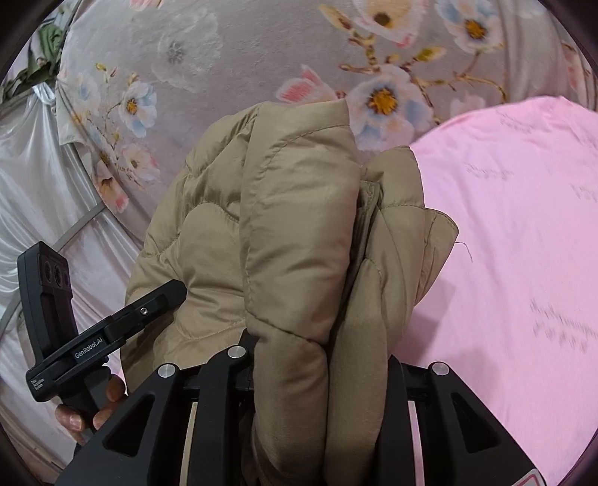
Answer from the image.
Question: Estimate the distance between the camera and the point at (444,340).
Answer: Approx. 17.8 cm.

Question: What's the extra depth of the point at (468,329) beyond the point at (398,237)?
Answer: Approx. 8.2 cm.

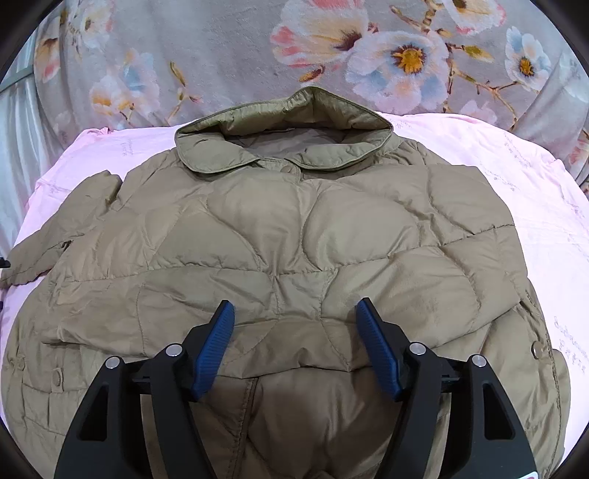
Question: Estimate the distance between the camera and the point at (314,327).
Answer: Approx. 11.0 cm.

Question: What's the extra depth of the point at (149,249) beyond the point at (218,278)?
Answer: Approx. 2.1 cm.

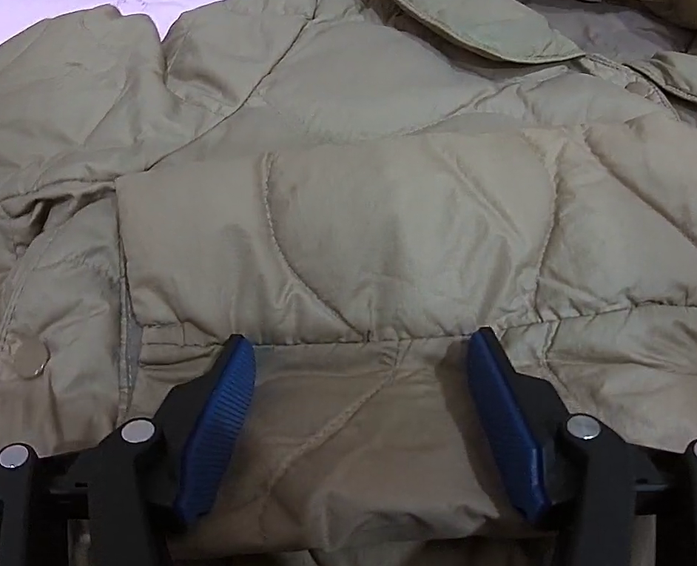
Question: Estimate the distance between the camera and the point at (367,556).
Answer: Approx. 8.4 cm.

